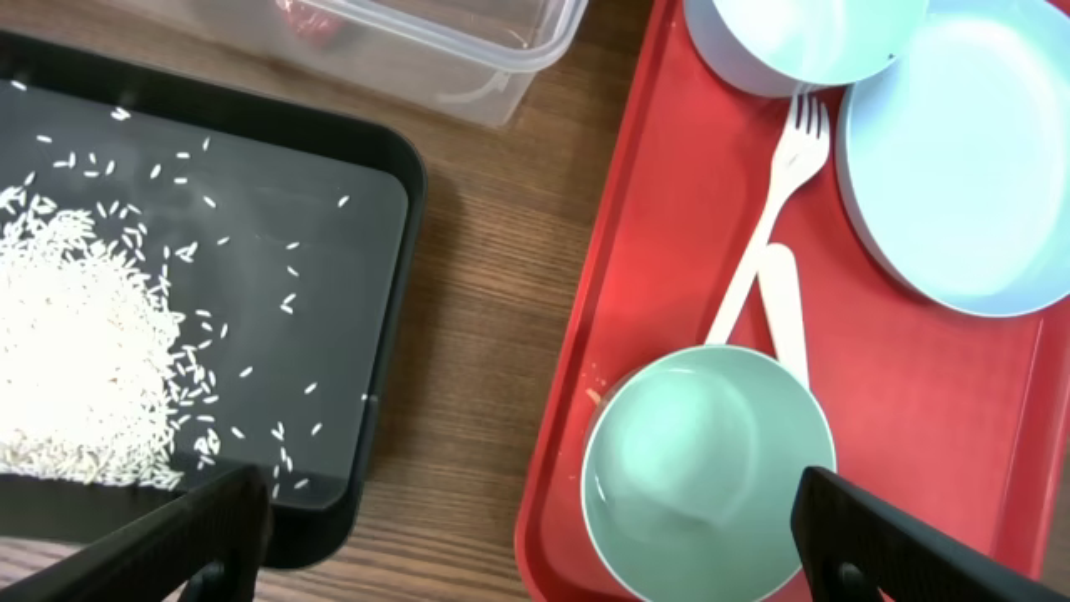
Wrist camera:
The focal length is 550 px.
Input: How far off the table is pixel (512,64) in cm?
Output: 9.7
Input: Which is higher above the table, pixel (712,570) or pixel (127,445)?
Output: pixel (712,570)
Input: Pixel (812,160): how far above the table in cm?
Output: 1.7
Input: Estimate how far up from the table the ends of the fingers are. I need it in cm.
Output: 17.9
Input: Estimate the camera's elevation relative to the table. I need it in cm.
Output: 27.3
